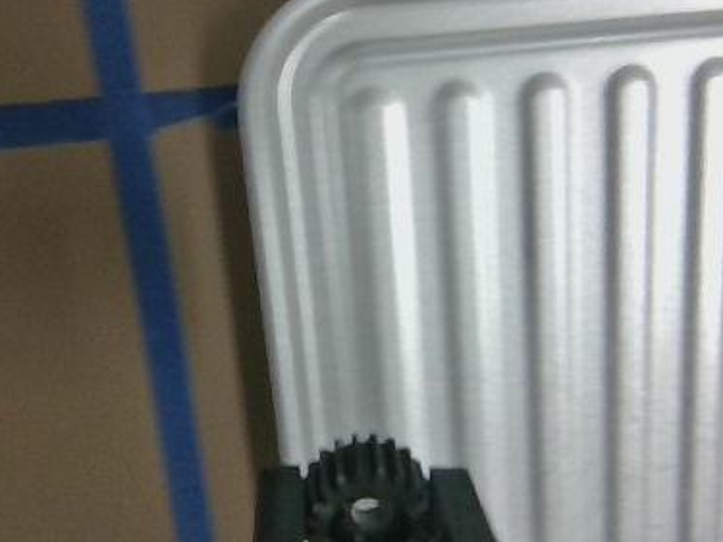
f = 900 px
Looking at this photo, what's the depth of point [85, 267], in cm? 21.3
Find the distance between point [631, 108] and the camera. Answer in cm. 21.3
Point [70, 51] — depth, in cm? 19.6
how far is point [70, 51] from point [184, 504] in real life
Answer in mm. 120
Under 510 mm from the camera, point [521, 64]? yep
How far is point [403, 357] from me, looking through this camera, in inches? 9.0
